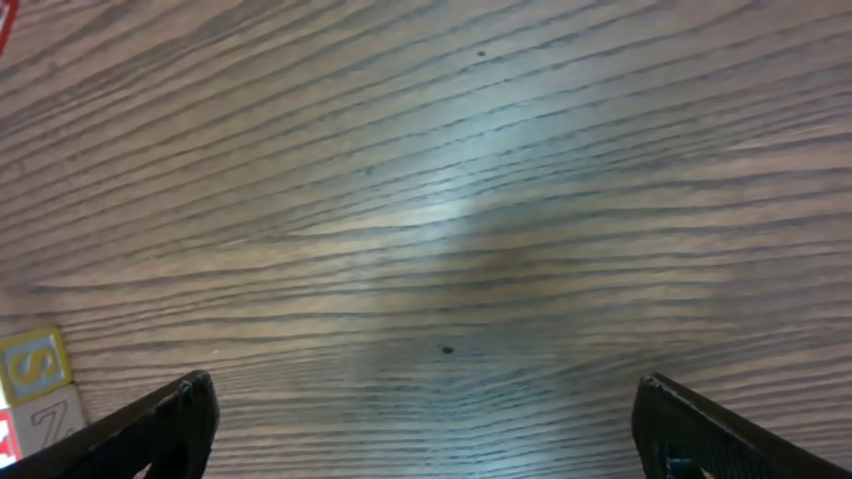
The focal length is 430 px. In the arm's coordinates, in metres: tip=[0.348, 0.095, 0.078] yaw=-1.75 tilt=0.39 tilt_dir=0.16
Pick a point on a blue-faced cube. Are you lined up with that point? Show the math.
Blue-faced cube: pixel (33, 358)
Going straight down, the gripper lands at: (451, 309)
Gap right in the image ≈ -0.192 m
Gap up in the image ≈ -0.027 m
Image right, in the arm's axes = (cos(yaw), sin(yaw)) = (cos(-1.75), sin(-1.75)) = (-0.178, -0.984)
Image up, in the arm's axes = (-sin(yaw), cos(yaw)) = (0.984, -0.178)
Move = gap right × image right + gap up × image up = -0.192 × (-0.178, -0.984) + (-0.027) × (0.984, -0.178) = (0.008, 0.194) m
Goal = tip + move = (0.348, 0.095) + (0.008, 0.194) = (0.356, 0.289) m
Distance to move = √(0.008² + 0.194²) = 0.194 m
Lined up (within 0.02 m)? 0.194 ≥ 0.02, so no
